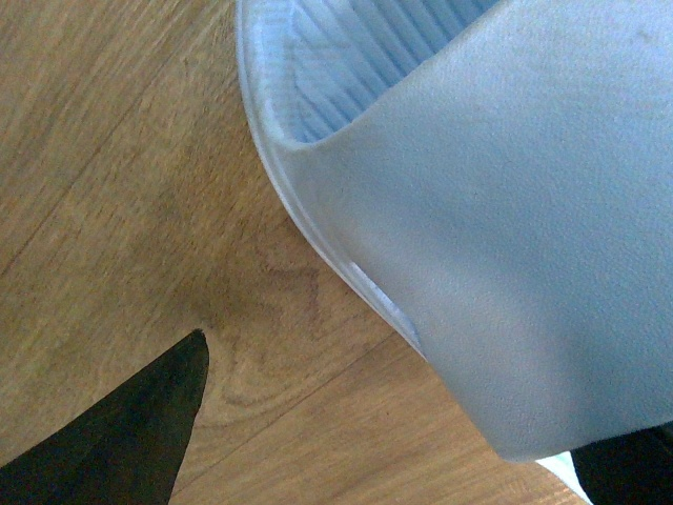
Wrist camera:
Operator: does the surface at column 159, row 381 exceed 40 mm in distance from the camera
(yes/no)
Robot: Yes.
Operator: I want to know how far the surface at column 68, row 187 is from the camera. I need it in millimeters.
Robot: I'd estimate 128 mm.
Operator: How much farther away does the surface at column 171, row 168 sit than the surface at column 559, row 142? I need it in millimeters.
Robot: Approximately 64 mm.
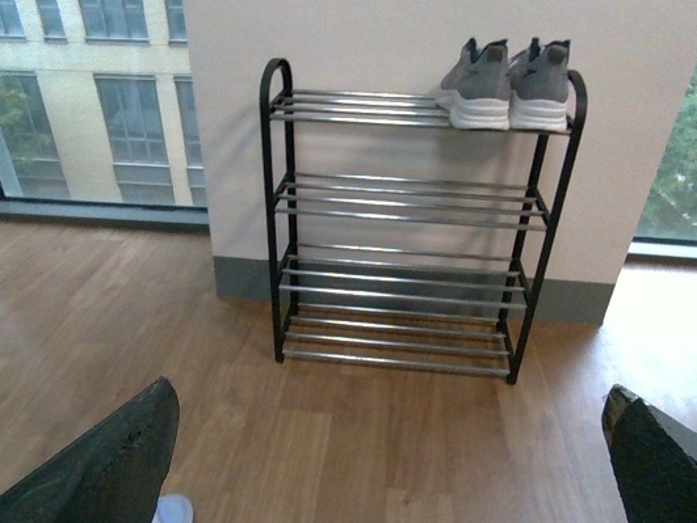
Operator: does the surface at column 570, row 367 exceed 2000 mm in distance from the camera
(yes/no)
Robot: No.
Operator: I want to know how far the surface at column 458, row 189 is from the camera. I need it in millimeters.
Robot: I'd estimate 1029 mm.
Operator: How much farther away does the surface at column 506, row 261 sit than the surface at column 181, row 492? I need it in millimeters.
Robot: Approximately 319 mm.
